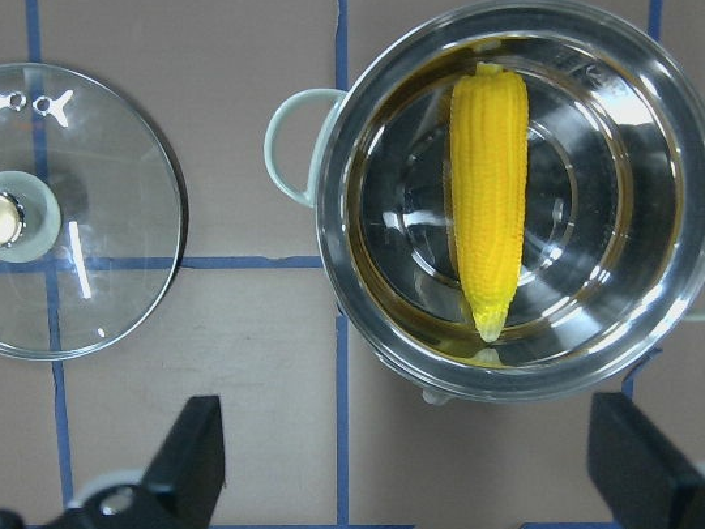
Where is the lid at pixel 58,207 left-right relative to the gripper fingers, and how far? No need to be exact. 25 centimeters left.
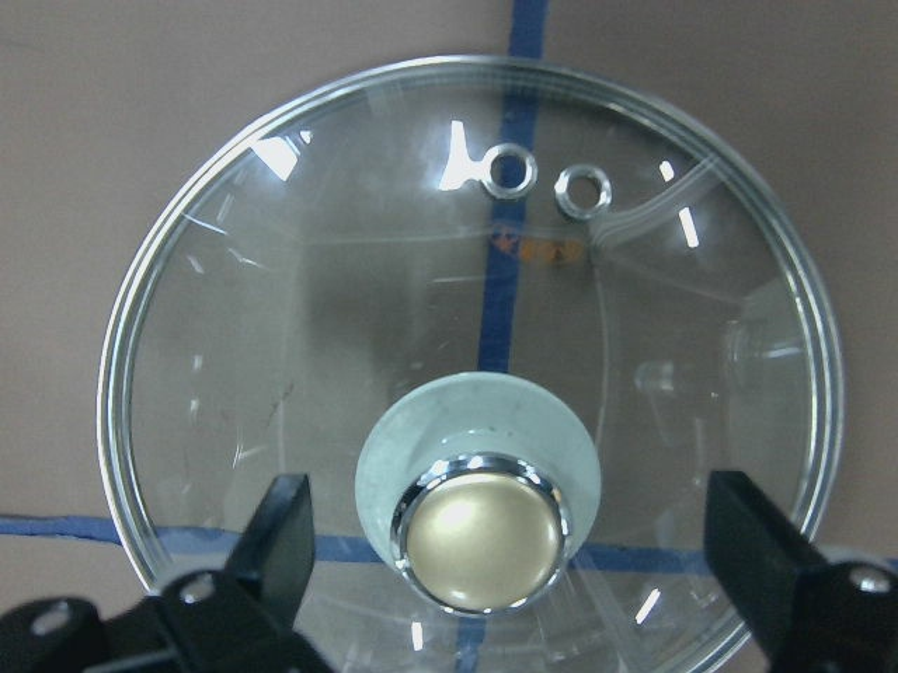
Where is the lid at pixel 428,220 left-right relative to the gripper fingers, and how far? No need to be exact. 2 centimeters left.
